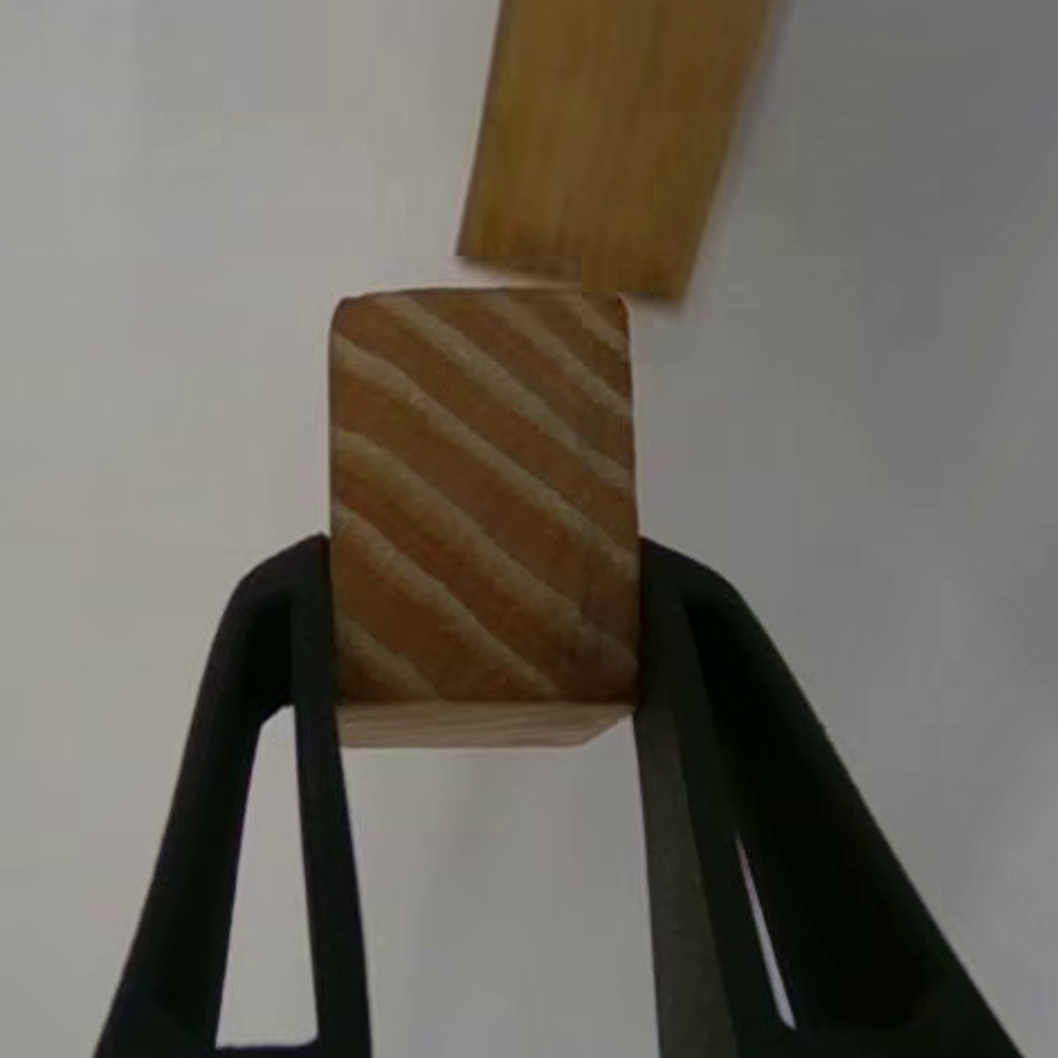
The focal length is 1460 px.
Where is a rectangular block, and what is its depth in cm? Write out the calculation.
Location: (479, 499)
Opposite edges: (329, 514), (636, 514)
Span in pixels = 636 - 329 = 307 px
Real span ≈ 2.5 cm
Distance = focal length * real span / span in pixels = 1460 * 2.5 / 307 = 11.9 cm
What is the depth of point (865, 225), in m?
0.22
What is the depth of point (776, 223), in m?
0.22
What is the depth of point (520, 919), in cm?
29.9
